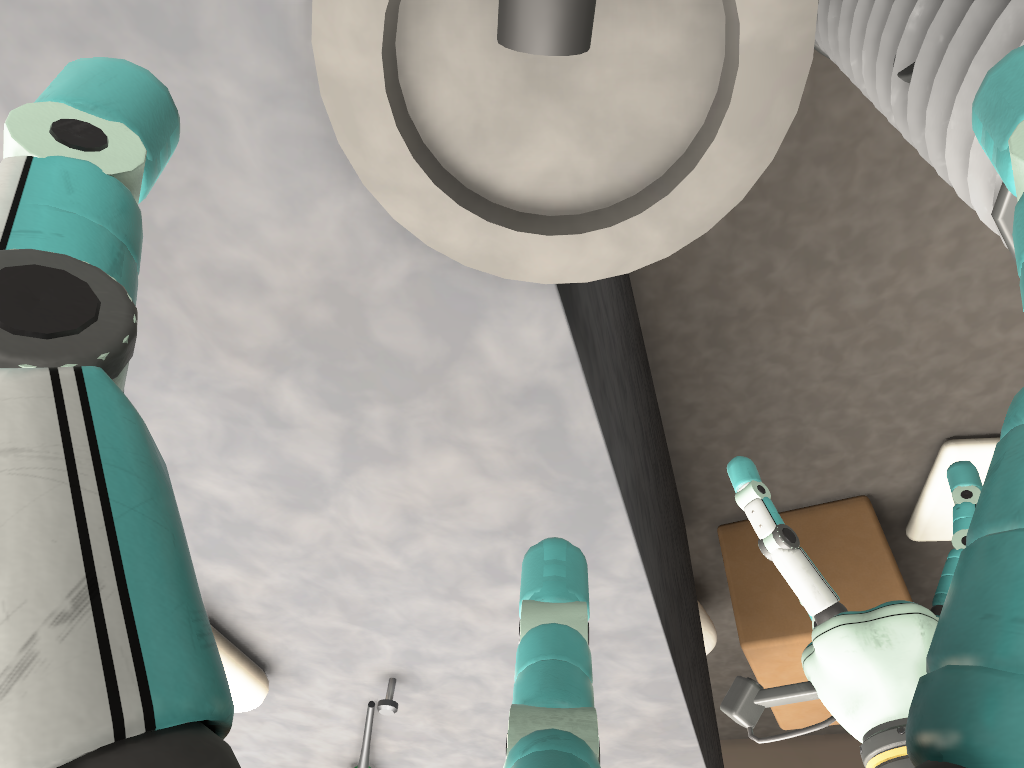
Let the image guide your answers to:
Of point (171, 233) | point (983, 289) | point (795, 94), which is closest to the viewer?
point (795, 94)

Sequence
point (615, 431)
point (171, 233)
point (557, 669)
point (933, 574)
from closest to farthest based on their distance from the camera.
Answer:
point (557, 669)
point (171, 233)
point (615, 431)
point (933, 574)

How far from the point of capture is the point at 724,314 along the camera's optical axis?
134.9 cm

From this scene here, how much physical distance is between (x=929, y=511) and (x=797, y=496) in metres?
0.304

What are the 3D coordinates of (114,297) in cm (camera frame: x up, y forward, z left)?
(0.9, 7.4, 4.4)

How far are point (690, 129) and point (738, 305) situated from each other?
3.563 ft

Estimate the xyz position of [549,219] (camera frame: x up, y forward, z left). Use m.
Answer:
(0.084, 0.343, -0.019)

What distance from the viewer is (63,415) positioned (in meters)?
0.061

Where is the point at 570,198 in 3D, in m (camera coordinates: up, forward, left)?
(0.093, 0.338, -0.029)

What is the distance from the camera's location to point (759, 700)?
1.366ft

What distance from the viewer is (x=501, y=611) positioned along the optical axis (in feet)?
2.037

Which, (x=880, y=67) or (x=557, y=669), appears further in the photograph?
(x=880, y=67)

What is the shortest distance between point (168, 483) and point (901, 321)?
151.0cm

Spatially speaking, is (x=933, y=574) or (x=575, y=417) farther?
(x=933, y=574)

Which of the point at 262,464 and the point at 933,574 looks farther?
the point at 933,574

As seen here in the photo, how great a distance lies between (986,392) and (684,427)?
635mm

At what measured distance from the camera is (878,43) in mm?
471

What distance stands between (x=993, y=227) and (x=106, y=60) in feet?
1.425

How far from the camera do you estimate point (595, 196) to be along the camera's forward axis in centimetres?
33.6

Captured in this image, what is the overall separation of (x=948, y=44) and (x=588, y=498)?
36.2cm

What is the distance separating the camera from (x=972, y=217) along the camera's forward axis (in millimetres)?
1181

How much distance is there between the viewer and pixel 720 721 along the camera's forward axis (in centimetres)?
263.5

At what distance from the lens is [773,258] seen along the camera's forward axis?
1258 millimetres
